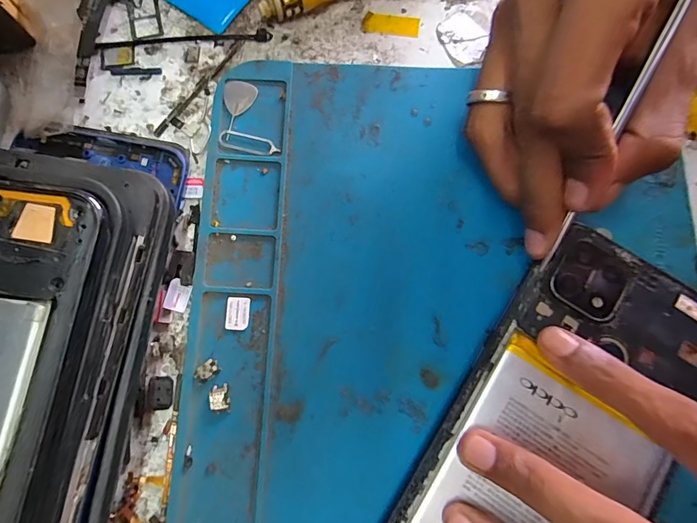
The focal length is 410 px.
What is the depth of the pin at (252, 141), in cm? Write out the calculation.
Endpoints: (218, 136), (281, 151)
Actual size ~ 2.7 cm
Size in the image = sqrt((281 - 218)**2 + (151 - 136)**2) = 65 px
Distance = focal length * actual size / size in the image = 410 * 2.7 / 65 = 17.0 cm
